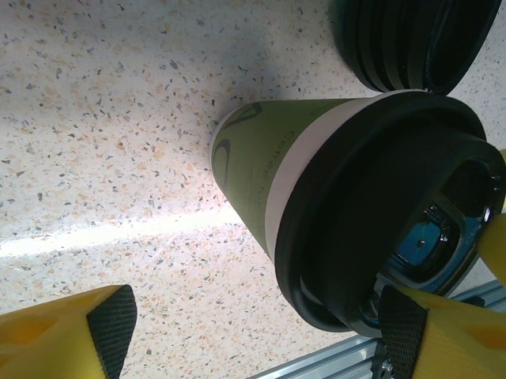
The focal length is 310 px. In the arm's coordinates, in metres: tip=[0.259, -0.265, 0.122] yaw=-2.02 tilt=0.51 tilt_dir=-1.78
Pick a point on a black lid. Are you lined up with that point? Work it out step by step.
Black lid: pixel (364, 189)
Going straight down, the gripper lands at: (170, 190)
Error right in the image ≈ 0.023 m
Error up in the image ≈ 0.037 m
Image right, in the arm's axes = (cos(yaw), sin(yaw)) = (cos(-2.02), sin(-2.02)) = (-0.434, -0.901)
Image up, in the arm's axes = (-sin(yaw), cos(yaw)) = (0.901, -0.434)
Move = error right × image right + error up × image up = 0.023 × (-0.434, -0.901) + 0.037 × (0.901, -0.434) = (0.023, -0.037) m
Target = tip + move = (0.259, -0.265) + (0.023, -0.037) = (0.282, -0.302) m
Length of the move = √(0.023² + (-0.037)²) = 0.044 m
Lined up (within 0.02 m)? 0.044 ≥ 0.02, so no
